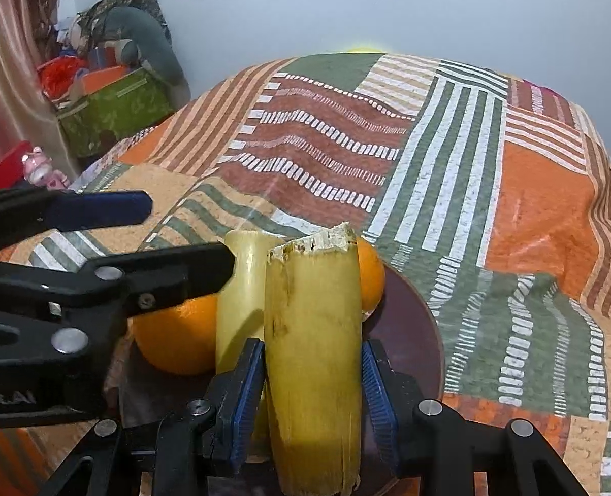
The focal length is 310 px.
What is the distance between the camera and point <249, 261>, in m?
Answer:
0.151
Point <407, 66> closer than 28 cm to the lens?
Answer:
No
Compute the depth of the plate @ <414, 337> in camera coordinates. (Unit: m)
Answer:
0.164
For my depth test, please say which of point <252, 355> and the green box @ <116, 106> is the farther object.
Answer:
green box @ <116, 106>
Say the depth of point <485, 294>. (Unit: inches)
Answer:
7.3
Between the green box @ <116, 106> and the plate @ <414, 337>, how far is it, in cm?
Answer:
146.7
